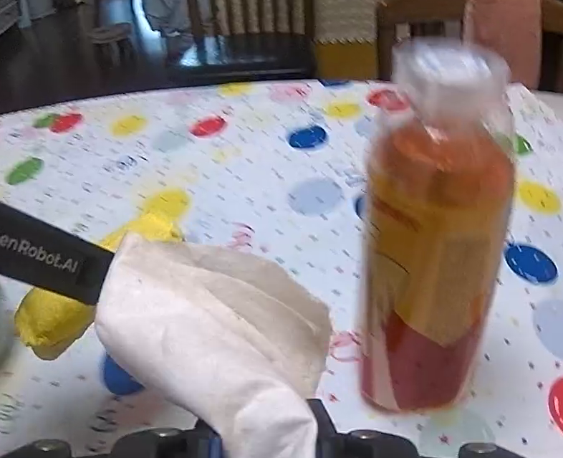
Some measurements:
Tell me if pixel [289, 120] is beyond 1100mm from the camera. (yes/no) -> no
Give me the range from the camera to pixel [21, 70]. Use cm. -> about 310.6cm
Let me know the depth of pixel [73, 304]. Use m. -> about 0.215m
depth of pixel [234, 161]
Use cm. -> about 48.2cm
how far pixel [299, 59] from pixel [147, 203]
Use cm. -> about 119.4cm
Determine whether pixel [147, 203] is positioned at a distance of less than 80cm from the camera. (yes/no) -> yes
